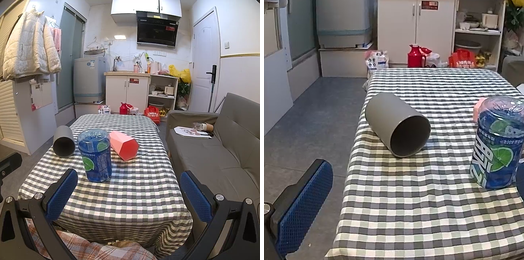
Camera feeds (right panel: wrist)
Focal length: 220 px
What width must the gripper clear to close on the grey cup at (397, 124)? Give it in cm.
6.8
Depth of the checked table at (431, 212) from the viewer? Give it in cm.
24.0
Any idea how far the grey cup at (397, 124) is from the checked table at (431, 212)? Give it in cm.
12.5
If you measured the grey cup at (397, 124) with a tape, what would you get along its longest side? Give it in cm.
11.5
